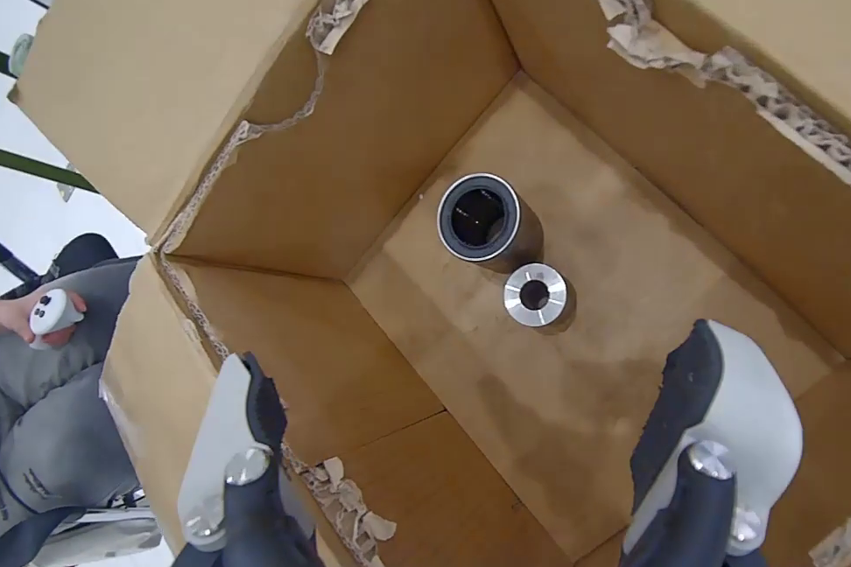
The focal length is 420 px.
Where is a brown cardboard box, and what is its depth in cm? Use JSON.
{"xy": [276, 75], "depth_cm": 19.4}
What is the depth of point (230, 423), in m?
0.092
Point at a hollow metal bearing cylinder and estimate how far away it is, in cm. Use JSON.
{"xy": [486, 226], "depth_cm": 28.1}
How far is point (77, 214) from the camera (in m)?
1.467
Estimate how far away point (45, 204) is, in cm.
154.1
